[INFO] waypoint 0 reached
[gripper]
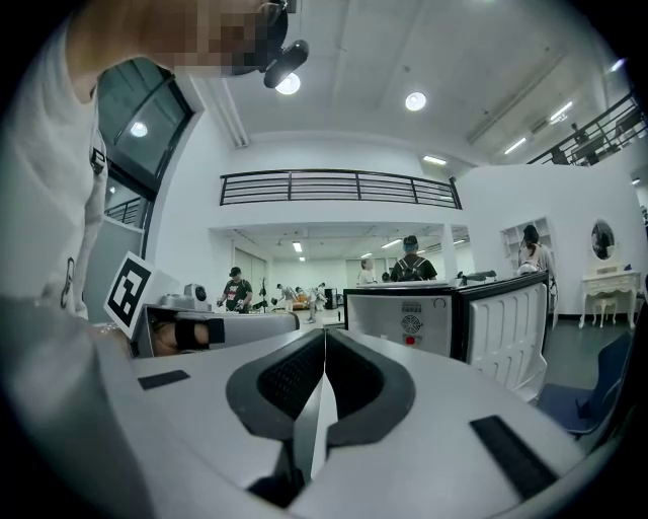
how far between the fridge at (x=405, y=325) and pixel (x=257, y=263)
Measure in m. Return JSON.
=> {"value_m": 6.07}
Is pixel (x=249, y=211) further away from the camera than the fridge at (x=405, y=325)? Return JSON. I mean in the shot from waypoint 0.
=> {"value": true}
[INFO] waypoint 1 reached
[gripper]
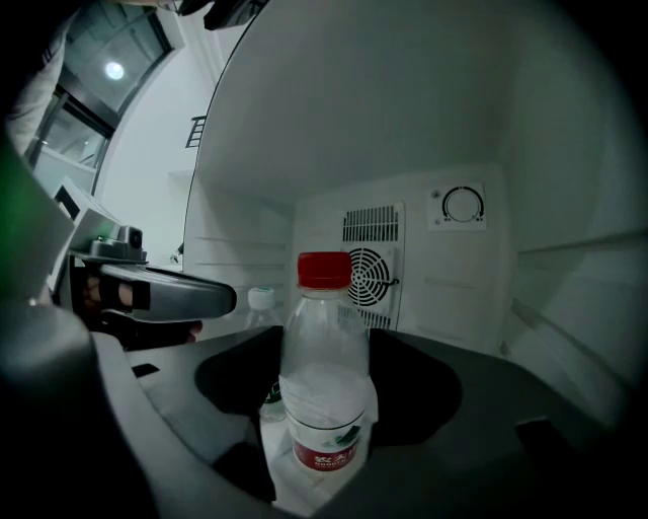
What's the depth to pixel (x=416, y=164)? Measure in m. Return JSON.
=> {"value_m": 0.14}
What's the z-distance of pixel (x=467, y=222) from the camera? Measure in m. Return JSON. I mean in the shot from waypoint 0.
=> {"value_m": 3.24}
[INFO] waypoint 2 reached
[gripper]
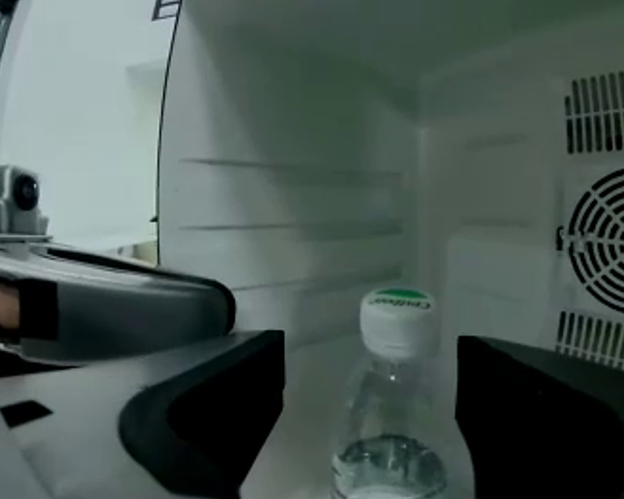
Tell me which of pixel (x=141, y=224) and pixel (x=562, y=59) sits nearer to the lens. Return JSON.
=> {"value": "pixel (x=562, y=59)"}
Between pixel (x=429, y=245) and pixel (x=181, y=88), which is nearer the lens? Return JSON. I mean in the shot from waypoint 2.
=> {"value": "pixel (x=181, y=88)"}
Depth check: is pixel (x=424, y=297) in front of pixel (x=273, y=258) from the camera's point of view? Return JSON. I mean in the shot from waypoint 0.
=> {"value": true}
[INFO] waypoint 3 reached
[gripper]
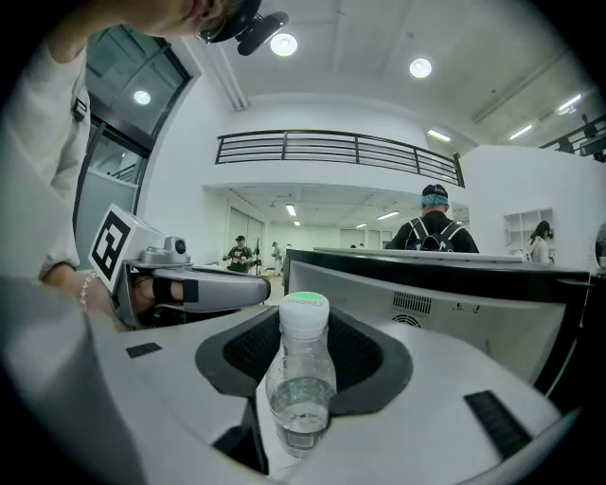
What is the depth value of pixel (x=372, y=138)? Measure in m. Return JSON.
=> {"value_m": 2.59}
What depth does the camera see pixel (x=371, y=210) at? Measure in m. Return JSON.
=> {"value_m": 4.28}
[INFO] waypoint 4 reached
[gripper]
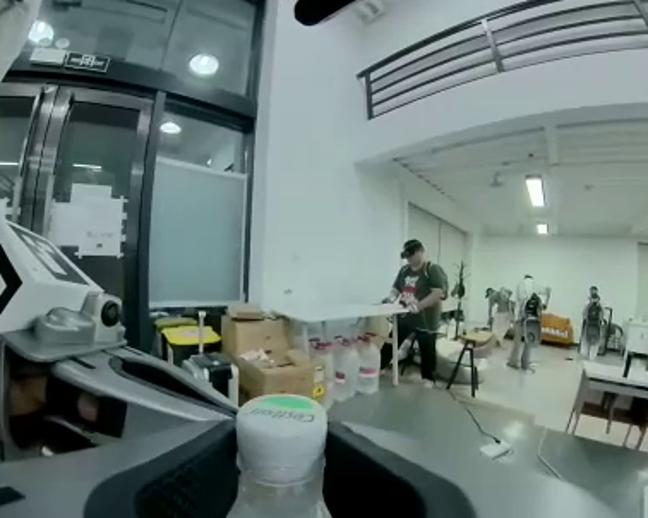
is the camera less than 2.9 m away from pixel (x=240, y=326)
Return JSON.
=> {"value": true}
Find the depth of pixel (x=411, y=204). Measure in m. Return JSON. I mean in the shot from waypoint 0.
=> {"value_m": 3.11}
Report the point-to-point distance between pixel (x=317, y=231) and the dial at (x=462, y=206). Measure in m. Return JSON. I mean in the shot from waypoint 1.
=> {"value_m": 0.22}
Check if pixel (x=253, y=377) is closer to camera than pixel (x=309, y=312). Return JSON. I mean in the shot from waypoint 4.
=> {"value": true}
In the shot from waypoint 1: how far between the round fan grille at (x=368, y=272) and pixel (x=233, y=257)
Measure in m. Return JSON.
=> {"value_m": 0.21}
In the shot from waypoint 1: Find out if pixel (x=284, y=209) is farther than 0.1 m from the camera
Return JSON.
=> {"value": true}
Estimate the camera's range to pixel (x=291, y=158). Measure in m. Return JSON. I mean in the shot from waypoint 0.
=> {"value_m": 3.28}
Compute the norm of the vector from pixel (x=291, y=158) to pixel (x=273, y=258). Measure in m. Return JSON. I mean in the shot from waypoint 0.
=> {"value_m": 3.95}
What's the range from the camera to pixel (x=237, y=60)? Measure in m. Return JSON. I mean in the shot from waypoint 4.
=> {"value_m": 2.41}
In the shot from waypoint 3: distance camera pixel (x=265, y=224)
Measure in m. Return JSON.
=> {"value_m": 5.80}
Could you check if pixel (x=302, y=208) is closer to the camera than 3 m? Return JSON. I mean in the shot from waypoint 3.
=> {"value": false}
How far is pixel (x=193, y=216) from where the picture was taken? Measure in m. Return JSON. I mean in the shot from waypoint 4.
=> {"value_m": 2.11}
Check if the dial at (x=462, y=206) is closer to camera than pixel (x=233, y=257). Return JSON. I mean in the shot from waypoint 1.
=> {"value": true}
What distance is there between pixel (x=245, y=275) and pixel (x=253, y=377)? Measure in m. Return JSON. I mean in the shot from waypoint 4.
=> {"value_m": 1.17}
